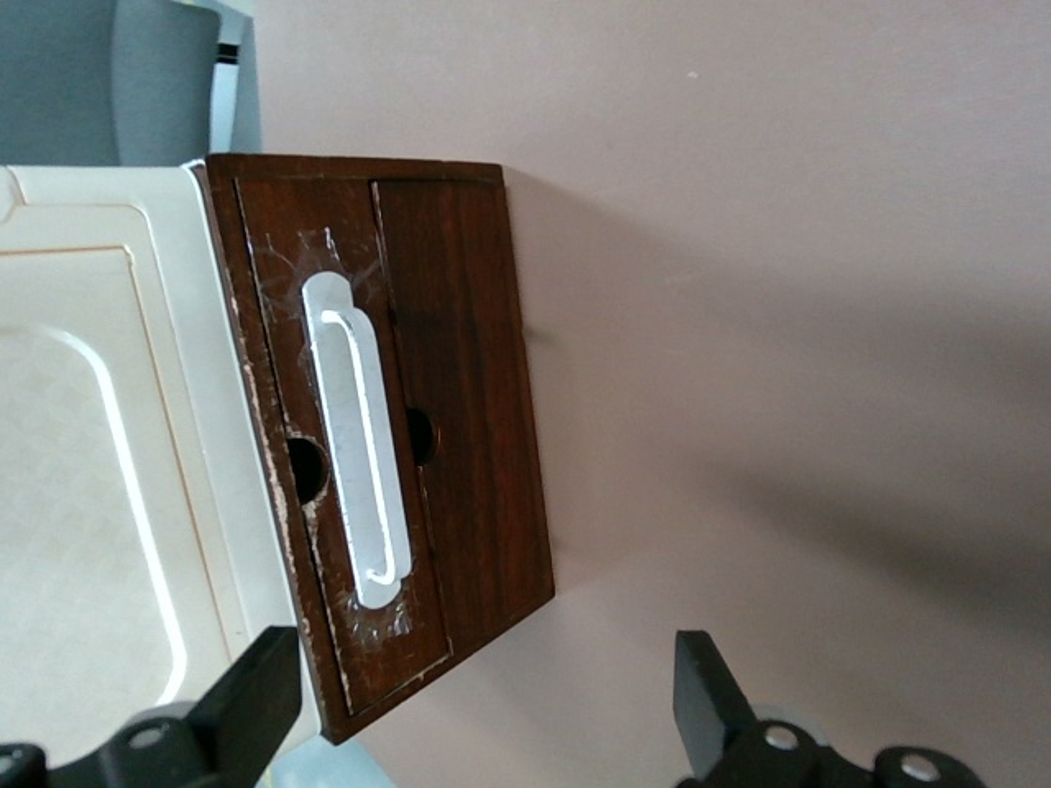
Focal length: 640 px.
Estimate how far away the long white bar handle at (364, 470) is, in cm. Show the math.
Actual size ≈ 20.9 cm
Edge pixels: (331, 274), (388, 604)
Size in pixels = √((388 - 331)² + (604 - 274)²) = 335 px
Depth = focal length × actual size / size in pixels = 640 × 20.9 / 335 = 39.9 cm
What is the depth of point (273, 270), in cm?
34.6
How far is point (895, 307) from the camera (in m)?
0.312
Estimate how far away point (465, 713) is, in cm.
70.1
